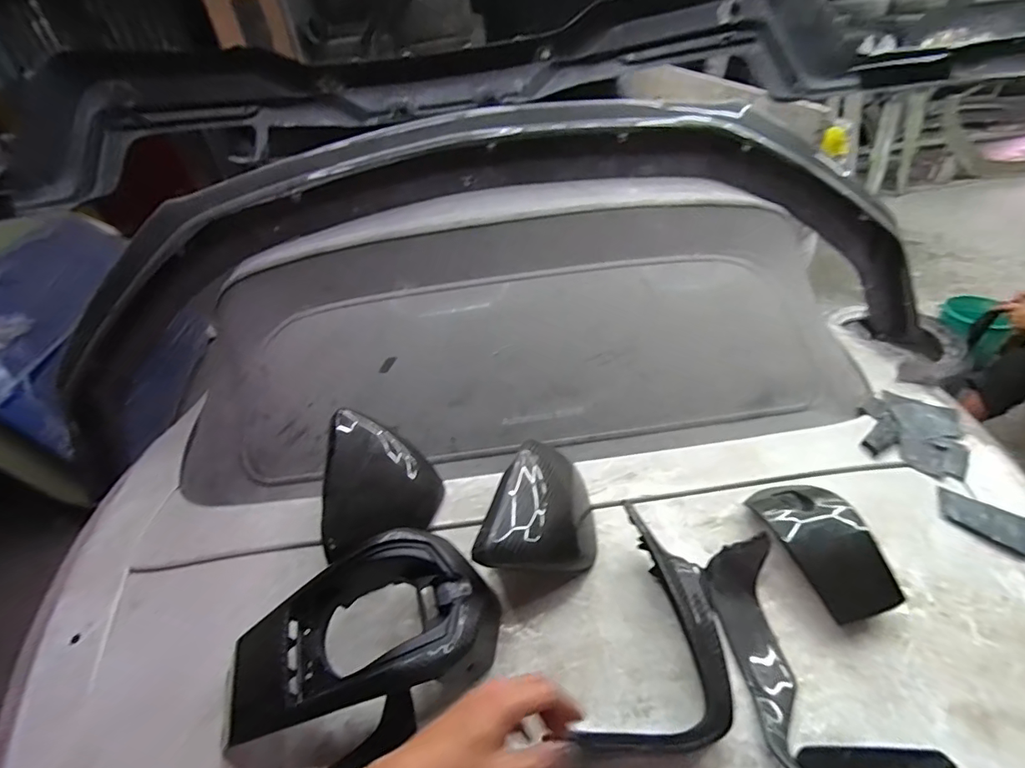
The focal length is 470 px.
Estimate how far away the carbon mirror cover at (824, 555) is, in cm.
60.2
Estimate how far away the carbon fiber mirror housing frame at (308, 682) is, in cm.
51.5
